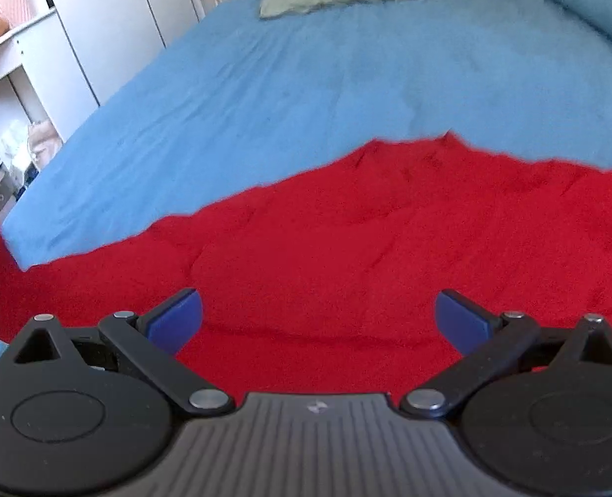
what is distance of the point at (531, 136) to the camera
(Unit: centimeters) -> 38.2
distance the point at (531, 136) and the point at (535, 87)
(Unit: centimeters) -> 15.6
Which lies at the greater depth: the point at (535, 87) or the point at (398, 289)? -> point at (535, 87)
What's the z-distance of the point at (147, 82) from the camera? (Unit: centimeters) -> 78.4
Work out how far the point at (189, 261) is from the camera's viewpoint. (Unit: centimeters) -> 35.6
